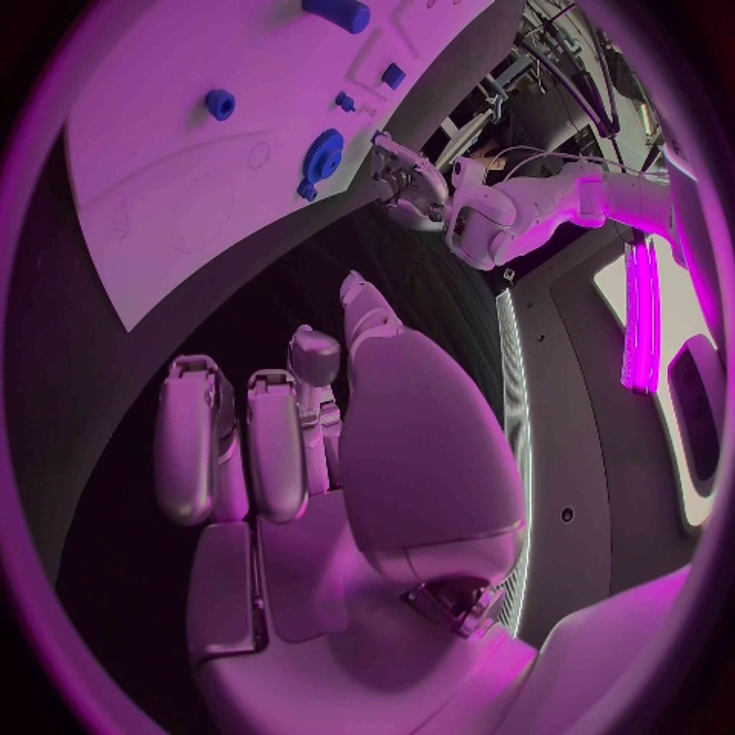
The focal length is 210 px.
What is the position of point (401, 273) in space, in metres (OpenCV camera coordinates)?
(0.240, -0.453, 1.186)

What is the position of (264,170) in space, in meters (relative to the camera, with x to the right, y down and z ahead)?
(-0.093, -0.150, 0.150)

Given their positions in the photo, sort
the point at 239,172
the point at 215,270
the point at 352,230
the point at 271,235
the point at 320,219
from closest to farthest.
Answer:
the point at 239,172 → the point at 215,270 → the point at 271,235 → the point at 320,219 → the point at 352,230

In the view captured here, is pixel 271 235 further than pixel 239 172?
Yes

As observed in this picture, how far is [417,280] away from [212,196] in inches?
51.69

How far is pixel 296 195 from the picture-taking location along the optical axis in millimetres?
230

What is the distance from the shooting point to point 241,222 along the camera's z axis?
0.582 feet

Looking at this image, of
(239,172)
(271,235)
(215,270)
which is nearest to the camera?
(239,172)

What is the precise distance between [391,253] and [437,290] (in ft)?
1.619

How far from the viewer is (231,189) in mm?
132

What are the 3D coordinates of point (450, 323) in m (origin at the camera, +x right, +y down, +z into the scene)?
(0.673, -0.261, 1.470)

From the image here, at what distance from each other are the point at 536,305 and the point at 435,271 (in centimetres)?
176.3

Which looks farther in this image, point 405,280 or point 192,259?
point 405,280

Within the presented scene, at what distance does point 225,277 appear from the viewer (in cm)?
23.4

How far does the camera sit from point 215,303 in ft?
0.813

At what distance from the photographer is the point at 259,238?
24.5 centimetres

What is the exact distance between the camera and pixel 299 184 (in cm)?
21.6

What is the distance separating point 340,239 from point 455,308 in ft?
3.718

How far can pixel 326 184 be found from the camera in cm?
27.9

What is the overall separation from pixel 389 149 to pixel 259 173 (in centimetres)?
18.8

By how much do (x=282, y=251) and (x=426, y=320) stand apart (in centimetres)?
104.9

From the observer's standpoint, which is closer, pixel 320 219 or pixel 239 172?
pixel 239 172

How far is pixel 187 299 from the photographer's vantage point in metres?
0.181
